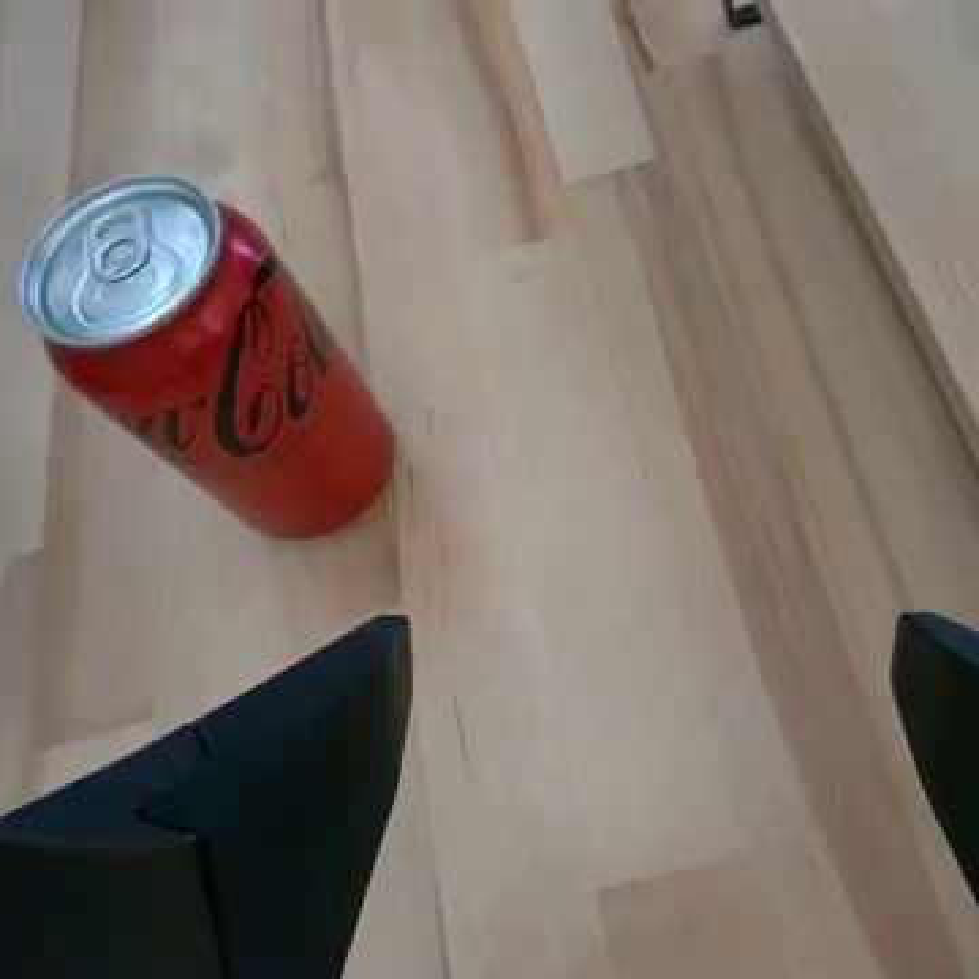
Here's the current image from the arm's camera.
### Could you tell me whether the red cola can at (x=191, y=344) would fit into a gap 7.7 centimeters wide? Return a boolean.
true

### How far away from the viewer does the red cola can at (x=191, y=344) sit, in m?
It's about 0.220 meters away.

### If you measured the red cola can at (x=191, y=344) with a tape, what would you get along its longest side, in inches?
around 5.0 inches

